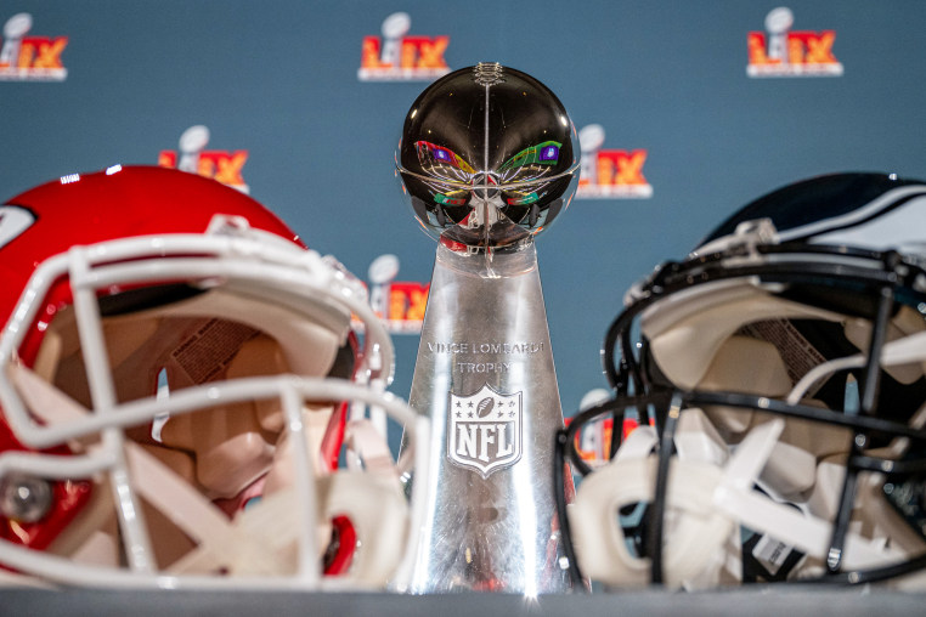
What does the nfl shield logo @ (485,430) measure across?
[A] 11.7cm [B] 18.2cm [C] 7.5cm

C

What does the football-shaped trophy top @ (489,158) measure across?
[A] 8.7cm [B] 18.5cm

B

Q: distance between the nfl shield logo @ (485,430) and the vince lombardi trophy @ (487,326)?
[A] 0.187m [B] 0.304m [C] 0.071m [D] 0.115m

D

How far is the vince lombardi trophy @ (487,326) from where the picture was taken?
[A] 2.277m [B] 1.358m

B

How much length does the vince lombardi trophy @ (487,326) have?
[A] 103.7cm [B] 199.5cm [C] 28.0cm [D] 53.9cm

D

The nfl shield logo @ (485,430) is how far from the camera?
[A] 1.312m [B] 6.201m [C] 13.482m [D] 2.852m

A

